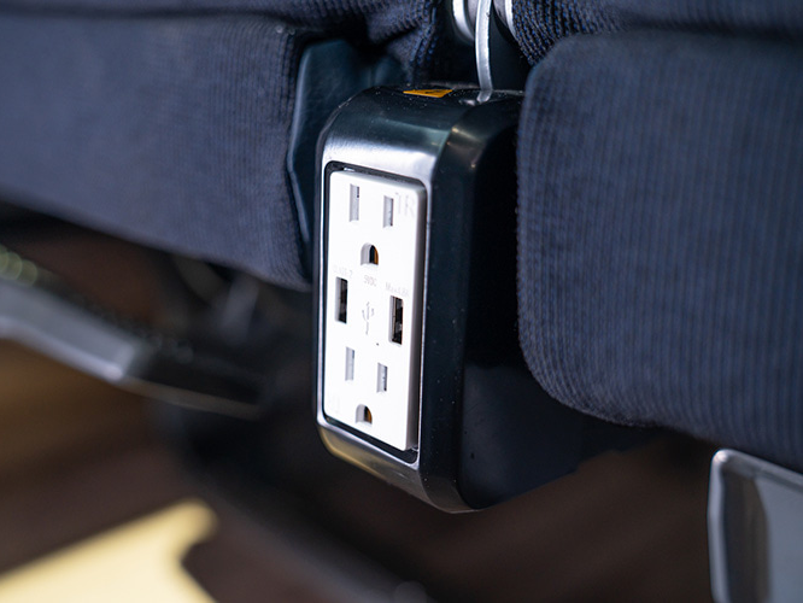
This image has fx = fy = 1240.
<question>Not the length, the width: how wide is the power outlet module at x=431, y=302 in millimeters? Tell me briefly.</question>
<answer>The power outlet module at x=431, y=302 is roughly 49mm across.</answer>
<question>The power outlet module at x=431, y=302 — how long is it in millimeters? Tell me briefly.</question>
<answer>At full length, the power outlet module at x=431, y=302 measures close to 106mm.</answer>
<question>Tell me the actual length of the white outlet faceplate. I need it in millimeters. Tell me briefly.</question>
<answer>The longest measurement of the white outlet faceplate is around 67mm.</answer>
